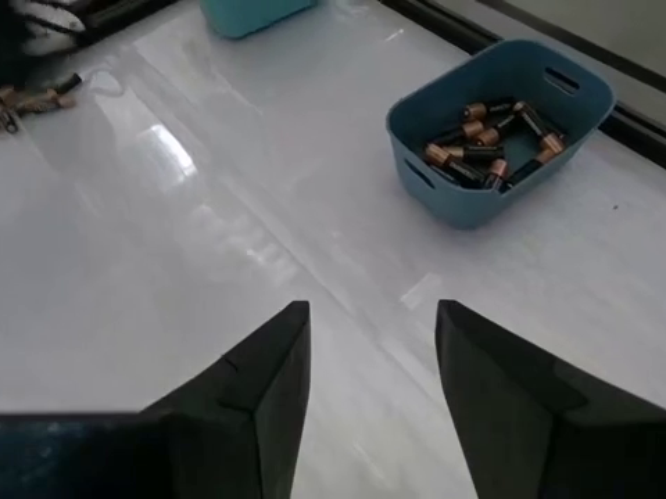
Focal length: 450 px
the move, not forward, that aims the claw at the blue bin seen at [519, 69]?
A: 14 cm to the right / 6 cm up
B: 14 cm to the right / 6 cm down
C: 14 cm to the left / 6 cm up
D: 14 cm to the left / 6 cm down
A: 14 cm to the right / 6 cm up

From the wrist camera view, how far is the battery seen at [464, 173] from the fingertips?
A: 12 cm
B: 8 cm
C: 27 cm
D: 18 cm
C: 27 cm

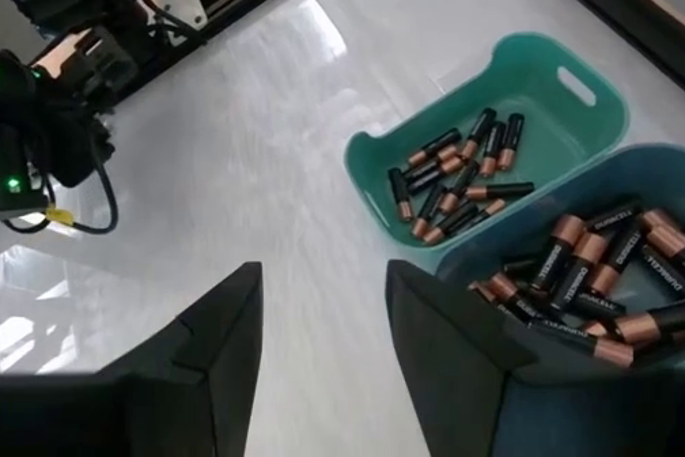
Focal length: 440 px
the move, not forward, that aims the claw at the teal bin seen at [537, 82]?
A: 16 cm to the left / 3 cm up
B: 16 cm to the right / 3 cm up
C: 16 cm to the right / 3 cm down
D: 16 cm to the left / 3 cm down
B: 16 cm to the right / 3 cm up

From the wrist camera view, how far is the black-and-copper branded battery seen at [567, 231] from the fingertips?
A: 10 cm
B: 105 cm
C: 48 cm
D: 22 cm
D: 22 cm

